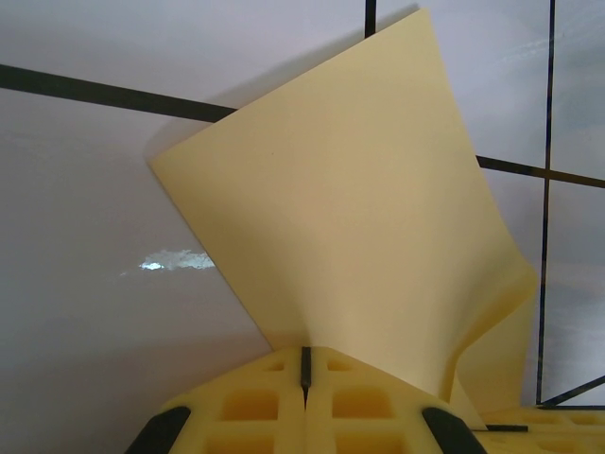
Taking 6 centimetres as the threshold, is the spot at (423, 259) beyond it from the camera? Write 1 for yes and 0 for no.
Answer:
1
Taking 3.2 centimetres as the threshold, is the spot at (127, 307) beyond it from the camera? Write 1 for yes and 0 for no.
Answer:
1
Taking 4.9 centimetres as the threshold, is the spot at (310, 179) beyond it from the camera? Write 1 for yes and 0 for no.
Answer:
1
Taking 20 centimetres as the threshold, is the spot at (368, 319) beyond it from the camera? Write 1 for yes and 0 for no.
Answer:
0
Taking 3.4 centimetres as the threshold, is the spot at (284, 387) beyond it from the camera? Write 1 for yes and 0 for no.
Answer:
1
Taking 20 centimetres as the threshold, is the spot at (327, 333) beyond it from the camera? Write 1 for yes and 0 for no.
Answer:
0
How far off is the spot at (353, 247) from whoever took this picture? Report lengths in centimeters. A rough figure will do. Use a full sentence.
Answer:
Relative to the camera, the spot at (353, 247) sits at a depth of 10 centimetres.
